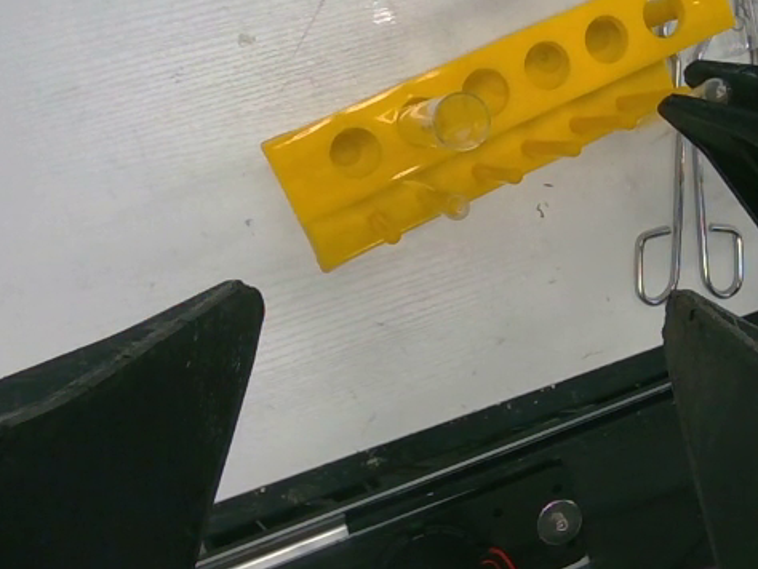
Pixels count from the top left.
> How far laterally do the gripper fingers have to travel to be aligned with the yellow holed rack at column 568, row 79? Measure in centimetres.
Right 4.3 centimetres
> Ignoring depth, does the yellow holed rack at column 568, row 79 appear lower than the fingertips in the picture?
Nope
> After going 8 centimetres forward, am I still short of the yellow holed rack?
Yep
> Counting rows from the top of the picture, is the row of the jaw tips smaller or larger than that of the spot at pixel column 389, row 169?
Larger
